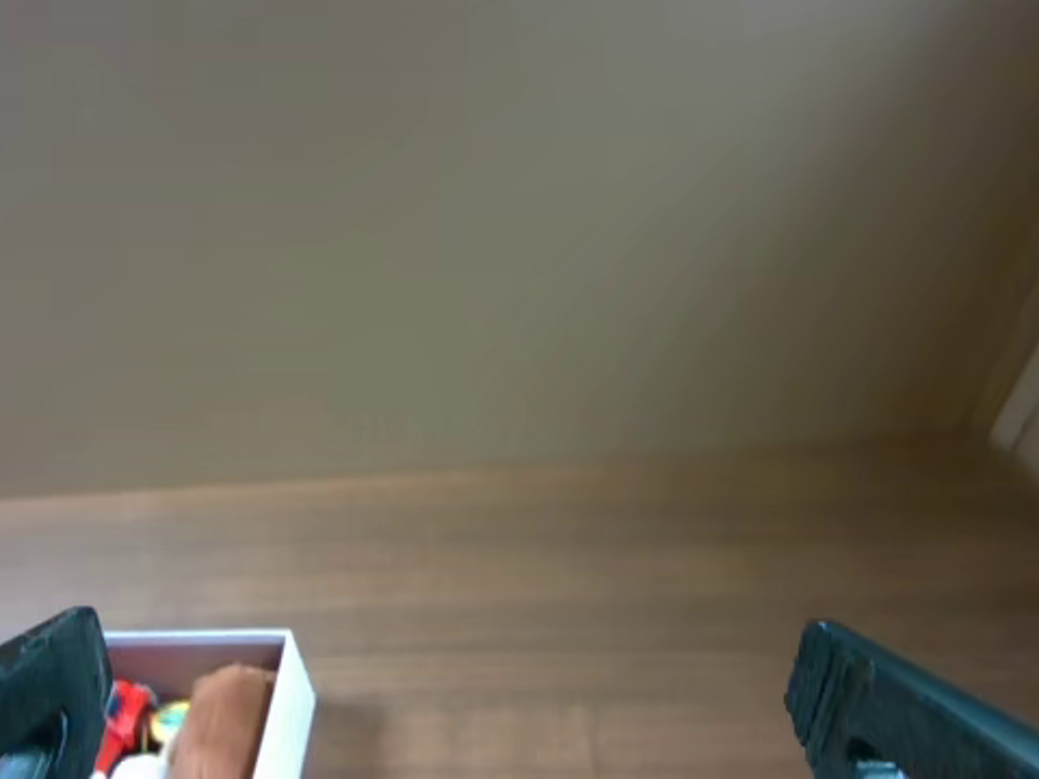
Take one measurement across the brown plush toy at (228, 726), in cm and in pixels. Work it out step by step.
Actual size: about 5.1 cm
Endpoints: (185, 716), (261, 734)
Size in the image = sqrt((261 - 185)^2 + (734 - 716)^2) = 78 px
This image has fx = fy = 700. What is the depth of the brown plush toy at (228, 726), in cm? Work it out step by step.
Distance = focal length * actual size / size in the image = 700 * 5.1 / 78 = 45.8 cm
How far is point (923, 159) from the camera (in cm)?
57.3
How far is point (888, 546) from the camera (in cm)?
63.9
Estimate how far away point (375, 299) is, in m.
0.645
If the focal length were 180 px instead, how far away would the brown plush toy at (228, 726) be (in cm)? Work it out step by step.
Distance = focal length * actual size / size in the image = 180 * 5.1 / 78 = 11.8 cm
